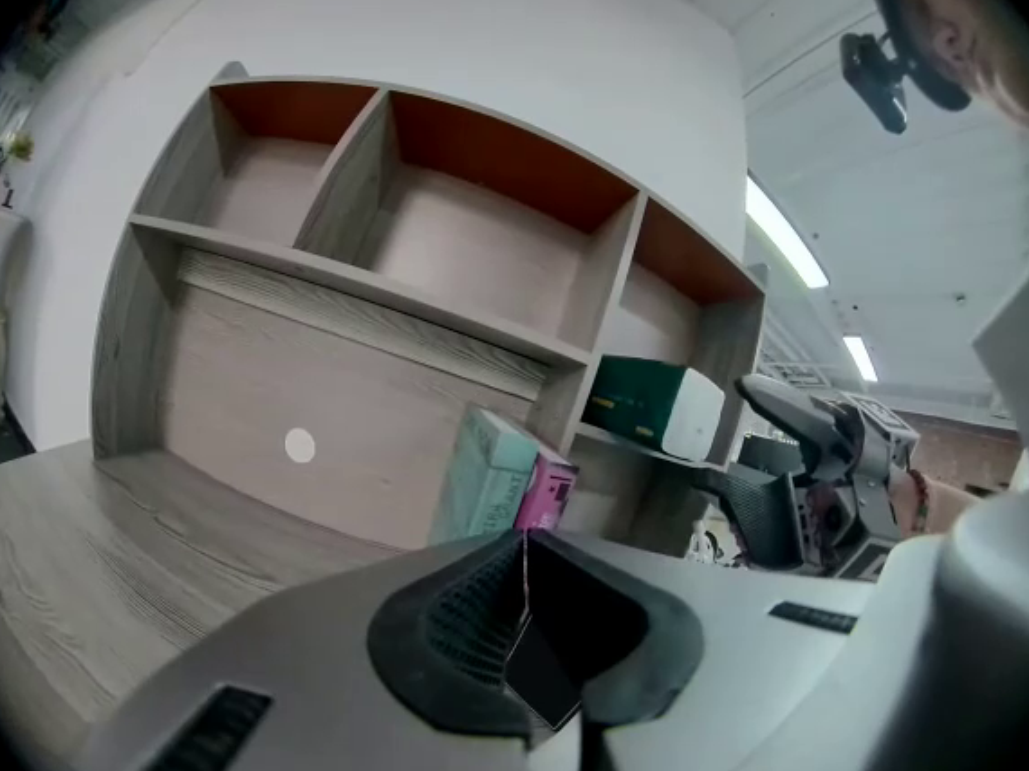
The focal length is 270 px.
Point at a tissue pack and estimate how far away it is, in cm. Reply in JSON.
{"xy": [661, 405], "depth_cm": 20.9}
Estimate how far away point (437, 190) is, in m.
0.312
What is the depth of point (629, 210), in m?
0.261
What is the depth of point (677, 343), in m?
0.433
